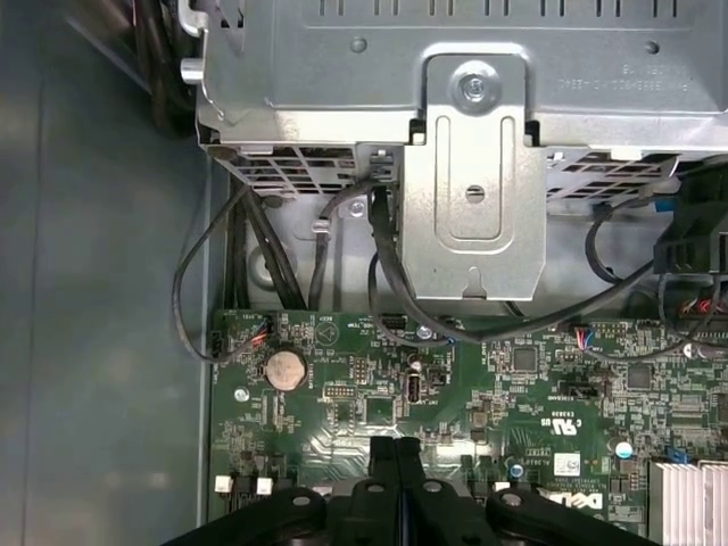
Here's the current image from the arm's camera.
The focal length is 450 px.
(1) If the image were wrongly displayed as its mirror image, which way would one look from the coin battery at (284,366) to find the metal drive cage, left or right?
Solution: left
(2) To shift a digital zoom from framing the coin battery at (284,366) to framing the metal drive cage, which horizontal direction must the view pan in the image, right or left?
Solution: right
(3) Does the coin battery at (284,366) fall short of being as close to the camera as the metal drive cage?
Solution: yes
